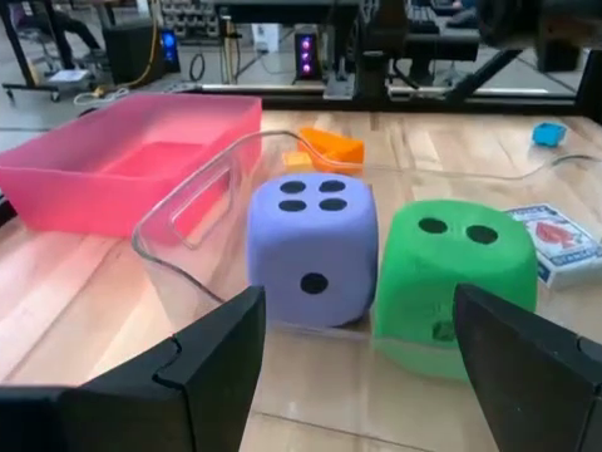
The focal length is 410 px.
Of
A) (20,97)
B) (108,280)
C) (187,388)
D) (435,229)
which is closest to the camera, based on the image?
(187,388)

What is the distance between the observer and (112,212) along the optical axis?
364mm

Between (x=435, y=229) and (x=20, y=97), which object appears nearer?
(x=435, y=229)

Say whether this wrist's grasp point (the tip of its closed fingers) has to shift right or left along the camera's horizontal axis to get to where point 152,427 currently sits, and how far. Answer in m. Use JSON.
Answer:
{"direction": "left", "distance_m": 0.036}

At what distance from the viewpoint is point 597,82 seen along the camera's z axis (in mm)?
626

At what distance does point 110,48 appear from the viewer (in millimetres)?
4334

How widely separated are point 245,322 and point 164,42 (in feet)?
18.416

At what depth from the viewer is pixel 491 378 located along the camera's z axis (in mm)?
83

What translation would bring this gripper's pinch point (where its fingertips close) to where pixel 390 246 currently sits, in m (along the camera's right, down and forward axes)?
(0.033, -0.009, 0.113)

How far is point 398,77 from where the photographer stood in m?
0.736

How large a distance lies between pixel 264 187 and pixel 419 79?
1.956 feet

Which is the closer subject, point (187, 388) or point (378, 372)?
point (187, 388)

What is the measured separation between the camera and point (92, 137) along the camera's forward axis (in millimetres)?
503

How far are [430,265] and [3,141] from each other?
3.917 meters

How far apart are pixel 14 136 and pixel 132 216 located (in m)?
3.688

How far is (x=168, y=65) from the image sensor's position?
198.52 inches

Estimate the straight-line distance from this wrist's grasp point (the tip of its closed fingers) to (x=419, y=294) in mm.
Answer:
106

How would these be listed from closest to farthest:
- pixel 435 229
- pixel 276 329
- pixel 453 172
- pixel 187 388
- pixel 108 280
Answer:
1. pixel 187 388
2. pixel 435 229
3. pixel 276 329
4. pixel 108 280
5. pixel 453 172

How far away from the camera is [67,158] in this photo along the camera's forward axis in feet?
1.529

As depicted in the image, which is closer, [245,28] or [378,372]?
[378,372]

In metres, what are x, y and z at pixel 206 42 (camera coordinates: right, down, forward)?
(-1.236, -2.419, 5.438)

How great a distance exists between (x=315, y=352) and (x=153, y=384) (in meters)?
0.210

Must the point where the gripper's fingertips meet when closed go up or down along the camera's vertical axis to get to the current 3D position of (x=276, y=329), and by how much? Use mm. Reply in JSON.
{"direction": "down", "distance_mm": 50}

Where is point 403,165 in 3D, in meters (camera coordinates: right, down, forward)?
(0.131, -0.077, 0.512)

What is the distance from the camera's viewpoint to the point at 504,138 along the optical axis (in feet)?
1.914

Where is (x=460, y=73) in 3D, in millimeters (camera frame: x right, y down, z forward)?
(283, -270, 702)

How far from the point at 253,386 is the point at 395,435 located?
0.149 meters
